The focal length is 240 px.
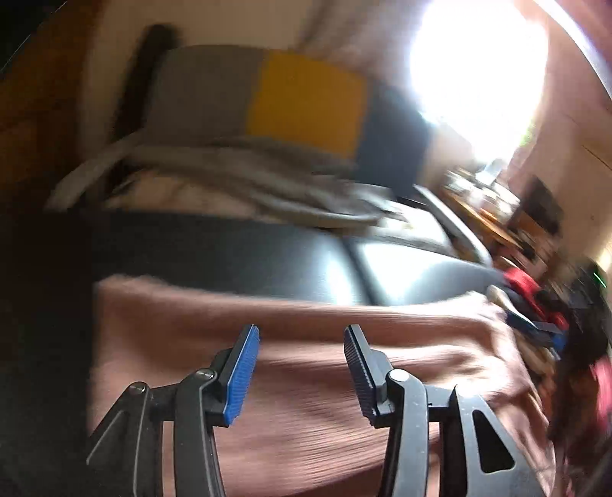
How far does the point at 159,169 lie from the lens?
47.0cm

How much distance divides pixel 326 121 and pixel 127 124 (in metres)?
0.670

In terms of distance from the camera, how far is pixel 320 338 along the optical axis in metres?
0.165

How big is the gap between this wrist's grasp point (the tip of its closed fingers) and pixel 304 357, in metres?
0.030

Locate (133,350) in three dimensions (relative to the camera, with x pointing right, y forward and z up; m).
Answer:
(-0.111, 0.120, -0.056)

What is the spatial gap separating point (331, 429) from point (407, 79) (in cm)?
100.8

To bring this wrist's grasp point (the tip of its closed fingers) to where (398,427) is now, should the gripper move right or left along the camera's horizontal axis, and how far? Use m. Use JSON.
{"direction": "right", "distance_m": 0.027}

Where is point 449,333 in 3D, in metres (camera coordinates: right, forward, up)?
(0.145, 0.191, -0.065)

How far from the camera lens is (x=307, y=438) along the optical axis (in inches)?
4.38

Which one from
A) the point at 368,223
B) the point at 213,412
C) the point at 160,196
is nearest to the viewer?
the point at 213,412

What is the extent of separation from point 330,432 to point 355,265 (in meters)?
0.220

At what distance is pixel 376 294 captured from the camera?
0.898 ft

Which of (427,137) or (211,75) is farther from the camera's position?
(427,137)

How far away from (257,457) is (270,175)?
551mm

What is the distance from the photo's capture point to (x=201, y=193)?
0.460 m

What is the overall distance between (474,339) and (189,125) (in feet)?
2.651

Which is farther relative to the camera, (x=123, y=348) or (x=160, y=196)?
(x=160, y=196)

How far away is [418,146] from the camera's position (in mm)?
756

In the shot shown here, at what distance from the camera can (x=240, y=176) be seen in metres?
0.508

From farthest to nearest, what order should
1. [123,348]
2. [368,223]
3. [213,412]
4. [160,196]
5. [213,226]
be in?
1. [368,223]
2. [160,196]
3. [213,226]
4. [123,348]
5. [213,412]

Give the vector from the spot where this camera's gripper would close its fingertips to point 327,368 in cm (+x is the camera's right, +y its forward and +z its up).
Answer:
(1.7, 1.2, -3.1)

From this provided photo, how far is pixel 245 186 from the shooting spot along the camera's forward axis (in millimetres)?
505

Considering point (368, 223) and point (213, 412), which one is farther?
point (368, 223)

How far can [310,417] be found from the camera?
12.3cm

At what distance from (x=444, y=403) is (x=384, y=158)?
33.67 inches

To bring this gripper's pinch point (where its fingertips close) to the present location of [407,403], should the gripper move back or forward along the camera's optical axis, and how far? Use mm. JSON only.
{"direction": "back", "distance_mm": 73}

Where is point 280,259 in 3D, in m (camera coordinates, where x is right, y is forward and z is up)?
(-0.024, 0.273, 0.007)
